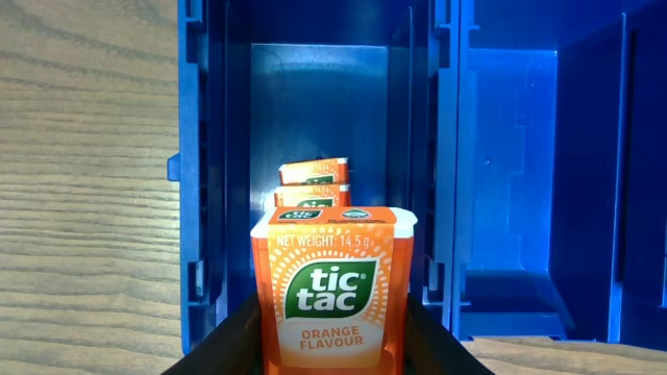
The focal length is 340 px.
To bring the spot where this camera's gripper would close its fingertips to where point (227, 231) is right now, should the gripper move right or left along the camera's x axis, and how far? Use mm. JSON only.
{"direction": "left", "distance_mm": 45}

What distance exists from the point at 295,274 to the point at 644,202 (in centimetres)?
16.1

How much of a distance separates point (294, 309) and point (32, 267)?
207 millimetres

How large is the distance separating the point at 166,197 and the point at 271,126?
7.6 centimetres

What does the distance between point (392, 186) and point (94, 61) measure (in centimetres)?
18.8

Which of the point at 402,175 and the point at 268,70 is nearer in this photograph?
the point at 402,175

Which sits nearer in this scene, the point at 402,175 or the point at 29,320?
the point at 402,175

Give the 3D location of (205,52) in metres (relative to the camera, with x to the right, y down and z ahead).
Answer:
(-0.044, -0.049, 0.122)

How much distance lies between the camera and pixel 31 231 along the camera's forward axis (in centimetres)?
20.0

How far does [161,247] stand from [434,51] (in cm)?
18.1

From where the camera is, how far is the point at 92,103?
0.198m

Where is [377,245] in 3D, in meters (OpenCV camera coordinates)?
(0.012, 0.013, 0.078)

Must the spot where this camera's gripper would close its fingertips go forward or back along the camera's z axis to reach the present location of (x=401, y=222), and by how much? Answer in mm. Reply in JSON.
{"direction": "back", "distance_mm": 18}

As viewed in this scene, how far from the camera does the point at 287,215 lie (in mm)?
83

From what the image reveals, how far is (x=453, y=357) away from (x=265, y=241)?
0.149ft

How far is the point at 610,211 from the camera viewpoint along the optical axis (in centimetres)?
16.1

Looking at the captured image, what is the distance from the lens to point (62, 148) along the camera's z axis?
0.650ft

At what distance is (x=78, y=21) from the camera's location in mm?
196

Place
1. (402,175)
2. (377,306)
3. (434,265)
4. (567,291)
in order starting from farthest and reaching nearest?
(567,291) → (402,175) → (434,265) → (377,306)

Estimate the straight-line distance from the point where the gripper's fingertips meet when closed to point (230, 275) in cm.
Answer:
7.5

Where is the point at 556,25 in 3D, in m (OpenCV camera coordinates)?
(0.115, -0.081, 0.167)

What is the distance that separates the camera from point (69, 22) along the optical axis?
19.5cm

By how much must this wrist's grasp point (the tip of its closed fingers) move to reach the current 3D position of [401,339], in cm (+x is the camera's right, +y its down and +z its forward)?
(1.7, 0.0, -1.7)

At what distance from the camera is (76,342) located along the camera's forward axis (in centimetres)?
20.3

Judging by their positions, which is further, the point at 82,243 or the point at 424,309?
the point at 82,243

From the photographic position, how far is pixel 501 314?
178 mm

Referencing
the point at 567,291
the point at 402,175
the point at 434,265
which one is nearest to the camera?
the point at 434,265
